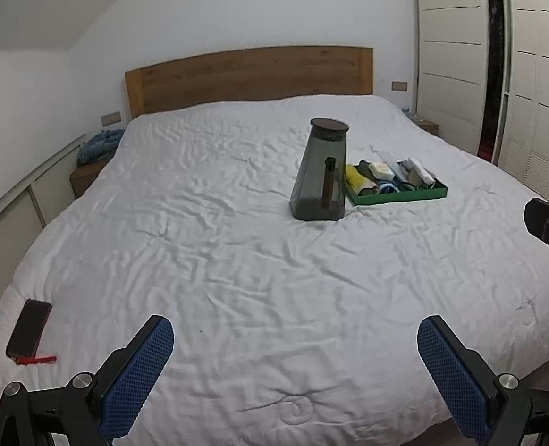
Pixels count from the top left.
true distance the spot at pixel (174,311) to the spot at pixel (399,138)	109.0 cm.
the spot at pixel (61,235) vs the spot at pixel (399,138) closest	The spot at pixel (61,235).
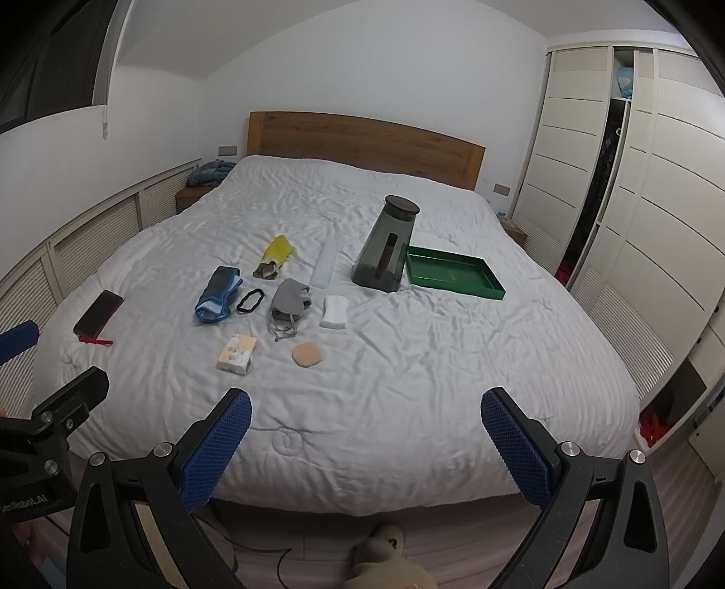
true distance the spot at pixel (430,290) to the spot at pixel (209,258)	51.0 cm.
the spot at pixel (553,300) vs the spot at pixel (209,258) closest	The spot at pixel (209,258).
